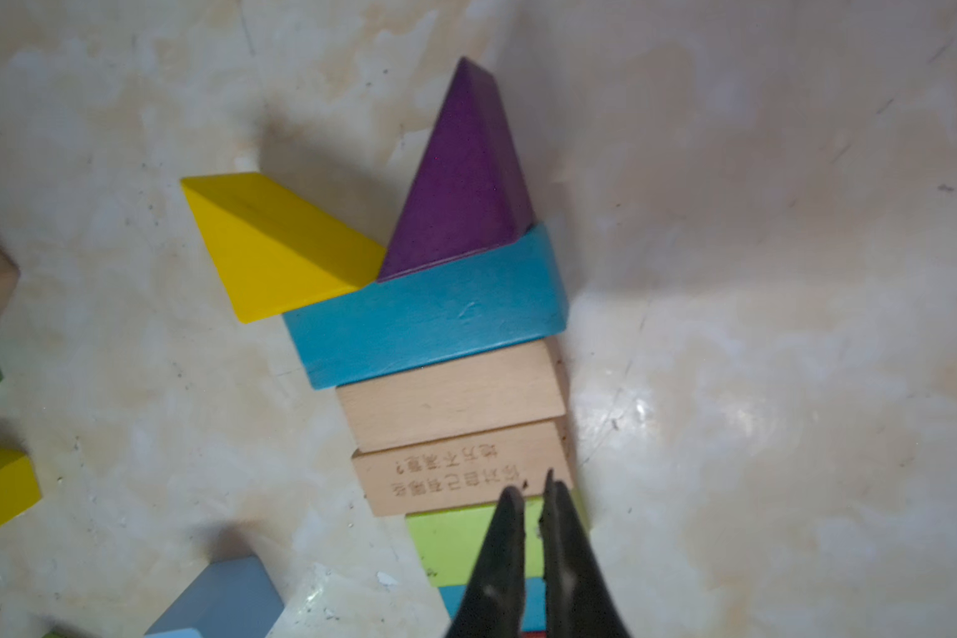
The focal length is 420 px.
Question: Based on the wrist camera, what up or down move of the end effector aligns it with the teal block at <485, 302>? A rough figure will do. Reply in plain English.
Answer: For the arm to point straight at the teal block at <485, 302>, its up/down shift in the gripper's own frame is 1 in up.

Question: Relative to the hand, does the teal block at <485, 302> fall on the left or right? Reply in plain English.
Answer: The lateral correction needed for the teal block at <485, 302> is to the left.

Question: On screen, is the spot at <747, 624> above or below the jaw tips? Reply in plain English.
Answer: The spot at <747, 624> appears below the jaw tips in the picture.

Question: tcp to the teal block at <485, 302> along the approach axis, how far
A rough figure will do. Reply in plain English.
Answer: In the pointing direction, the distance still to close between the jaws and the teal block at <485, 302> is 2 in.

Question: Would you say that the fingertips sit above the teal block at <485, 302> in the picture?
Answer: No.

